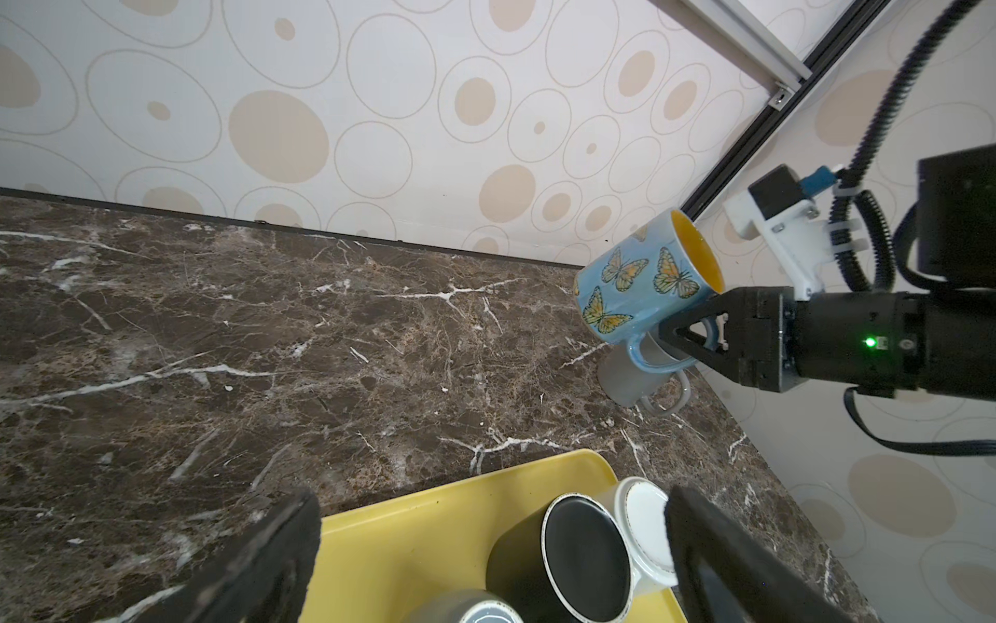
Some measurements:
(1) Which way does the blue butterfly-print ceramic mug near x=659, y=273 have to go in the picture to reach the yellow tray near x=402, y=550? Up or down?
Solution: down
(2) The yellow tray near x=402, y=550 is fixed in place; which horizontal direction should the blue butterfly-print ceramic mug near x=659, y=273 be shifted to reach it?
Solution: left
